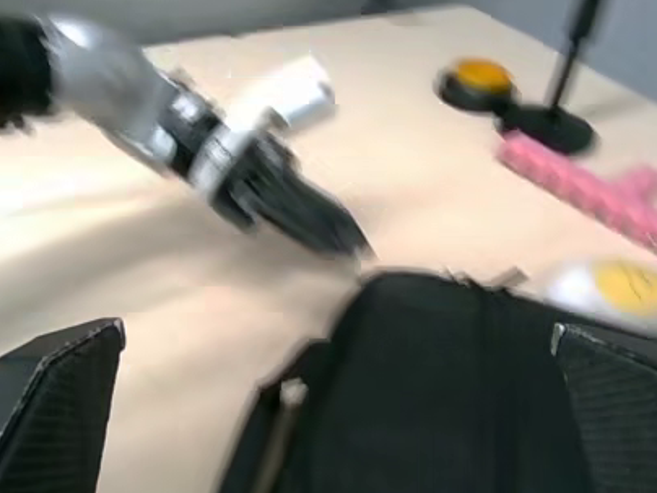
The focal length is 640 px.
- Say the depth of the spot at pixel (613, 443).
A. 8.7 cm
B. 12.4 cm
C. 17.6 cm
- A
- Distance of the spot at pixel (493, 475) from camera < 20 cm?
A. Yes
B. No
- B
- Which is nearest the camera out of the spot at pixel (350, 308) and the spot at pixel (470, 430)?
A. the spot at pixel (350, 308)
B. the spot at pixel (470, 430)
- B
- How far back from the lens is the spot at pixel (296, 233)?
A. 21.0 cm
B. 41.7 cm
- B
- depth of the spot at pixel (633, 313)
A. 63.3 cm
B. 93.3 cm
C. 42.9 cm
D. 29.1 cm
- C
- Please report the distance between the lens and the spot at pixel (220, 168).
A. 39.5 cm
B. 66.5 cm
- A
